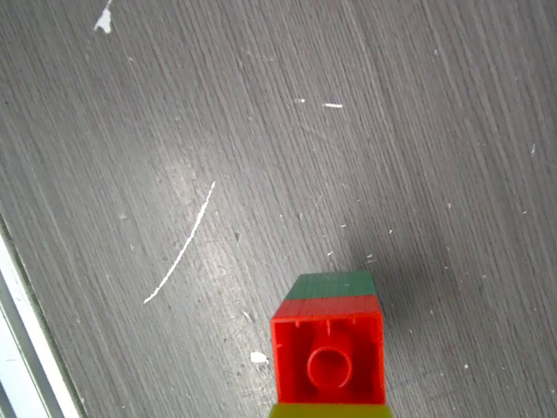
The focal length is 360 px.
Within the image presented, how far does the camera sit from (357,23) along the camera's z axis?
7.42 inches

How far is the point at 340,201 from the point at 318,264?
0.114 feet

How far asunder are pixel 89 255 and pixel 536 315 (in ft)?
0.837

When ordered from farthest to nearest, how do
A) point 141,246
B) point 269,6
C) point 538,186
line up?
1. point 141,246
2. point 269,6
3. point 538,186

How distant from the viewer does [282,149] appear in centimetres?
19.9

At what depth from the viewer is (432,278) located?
183mm

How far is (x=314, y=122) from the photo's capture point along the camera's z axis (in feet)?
0.640

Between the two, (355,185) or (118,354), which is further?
(118,354)

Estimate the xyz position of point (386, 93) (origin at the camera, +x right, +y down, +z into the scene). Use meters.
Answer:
(0.057, -0.056, 0.186)

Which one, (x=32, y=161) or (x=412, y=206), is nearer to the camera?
(x=412, y=206)

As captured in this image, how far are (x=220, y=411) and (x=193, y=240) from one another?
0.319 feet

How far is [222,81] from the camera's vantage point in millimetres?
205

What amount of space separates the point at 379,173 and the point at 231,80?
9.1 cm

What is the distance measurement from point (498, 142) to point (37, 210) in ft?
0.848

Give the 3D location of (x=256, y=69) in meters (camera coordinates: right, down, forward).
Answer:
(-0.010, -0.067, 0.201)

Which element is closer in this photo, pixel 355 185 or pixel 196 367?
pixel 355 185

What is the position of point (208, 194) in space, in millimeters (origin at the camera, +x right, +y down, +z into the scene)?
(-37, -6, 210)

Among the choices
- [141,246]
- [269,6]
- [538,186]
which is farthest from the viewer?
[141,246]

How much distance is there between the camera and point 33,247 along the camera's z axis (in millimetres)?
235

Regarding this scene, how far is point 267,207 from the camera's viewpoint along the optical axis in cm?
20.3

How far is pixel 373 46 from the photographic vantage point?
0.613 ft

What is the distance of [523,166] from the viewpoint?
171 mm

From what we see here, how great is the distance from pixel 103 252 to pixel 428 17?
0.701 ft
